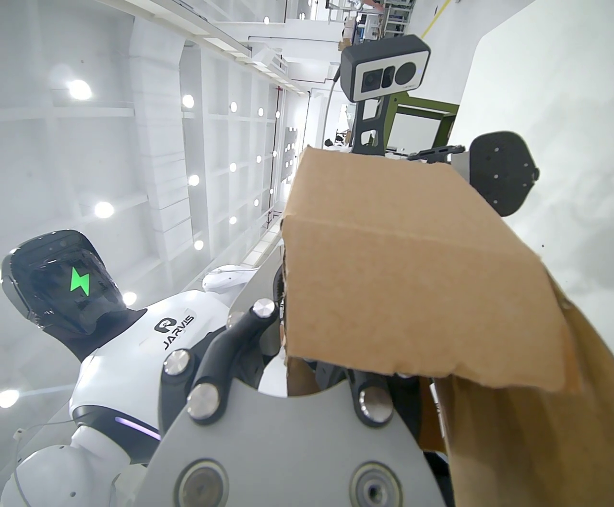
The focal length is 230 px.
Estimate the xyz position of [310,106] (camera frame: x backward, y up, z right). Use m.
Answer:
(-5.774, 3.505, 0.157)

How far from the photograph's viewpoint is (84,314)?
0.40 meters

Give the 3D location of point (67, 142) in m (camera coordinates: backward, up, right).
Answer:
(-2.911, 1.415, -3.350)

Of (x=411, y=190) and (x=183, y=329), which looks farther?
(x=183, y=329)

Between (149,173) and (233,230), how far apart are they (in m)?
2.39

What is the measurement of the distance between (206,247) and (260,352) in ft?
18.32

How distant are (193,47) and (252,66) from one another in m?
1.28

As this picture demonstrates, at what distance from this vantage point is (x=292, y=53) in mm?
3822

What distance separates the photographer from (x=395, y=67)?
171mm

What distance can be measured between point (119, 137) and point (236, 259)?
3.62m

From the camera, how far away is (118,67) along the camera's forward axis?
10.429ft

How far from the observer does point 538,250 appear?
25.8 centimetres

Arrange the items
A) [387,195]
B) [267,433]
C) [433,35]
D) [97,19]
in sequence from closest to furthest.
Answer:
1. [267,433]
2. [387,195]
3. [433,35]
4. [97,19]

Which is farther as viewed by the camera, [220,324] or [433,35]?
[433,35]

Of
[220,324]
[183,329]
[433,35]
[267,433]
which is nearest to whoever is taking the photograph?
[267,433]

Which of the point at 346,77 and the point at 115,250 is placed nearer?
the point at 346,77

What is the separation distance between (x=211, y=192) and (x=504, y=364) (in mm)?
5436

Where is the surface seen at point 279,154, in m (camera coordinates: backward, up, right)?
(-6.611, 2.573, -0.720)

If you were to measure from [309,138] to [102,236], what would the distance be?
4.99 metres

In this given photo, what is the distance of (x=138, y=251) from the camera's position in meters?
4.20

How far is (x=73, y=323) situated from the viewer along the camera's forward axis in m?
0.39

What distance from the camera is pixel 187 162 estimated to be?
4588 millimetres

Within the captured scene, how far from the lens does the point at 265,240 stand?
674.2 centimetres
